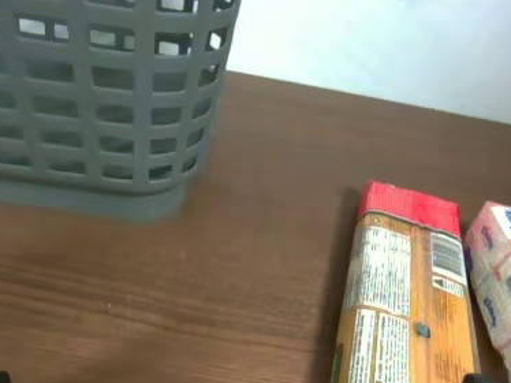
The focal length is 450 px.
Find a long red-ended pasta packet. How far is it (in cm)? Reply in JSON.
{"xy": [403, 357], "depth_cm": 24.9}
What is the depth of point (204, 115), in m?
0.29
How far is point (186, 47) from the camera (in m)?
0.26
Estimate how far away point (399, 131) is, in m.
0.53
